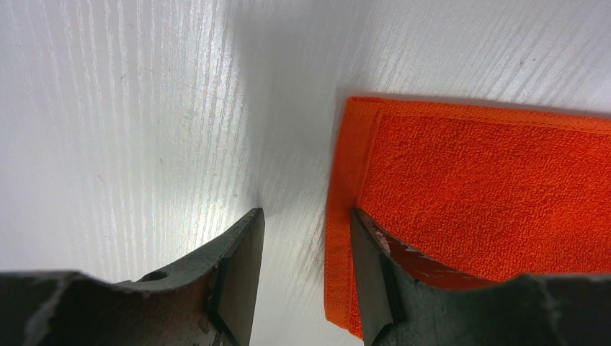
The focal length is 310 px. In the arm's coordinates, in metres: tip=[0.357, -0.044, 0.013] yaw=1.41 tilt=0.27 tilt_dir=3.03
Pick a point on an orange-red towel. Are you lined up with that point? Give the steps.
Orange-red towel: at (480, 180)
Where the gripper would land: (306, 211)
Gap right in the image: about 0.076 m
Gap up in the image: about 0.021 m
Image right, in the arm's axes = (cos(yaw), sin(yaw)) = (cos(1.41), sin(1.41)) = (0.160, 0.987)
Image up, in the arm's axes = (-sin(yaw), cos(yaw)) = (-0.987, 0.160)
Move = gap right * image right + gap up * image up = 0.076 * (0.160, 0.987) + 0.021 * (-0.987, 0.160) = (-0.009, 0.078) m
Target = tip + move = (0.357, -0.044) + (-0.009, 0.078) = (0.348, 0.034) m
Distance to move = sqrt((-0.009)^2 + 0.078^2) = 0.079 m
Lined up (within 0.02 m)? 0.079 >= 0.02, so no
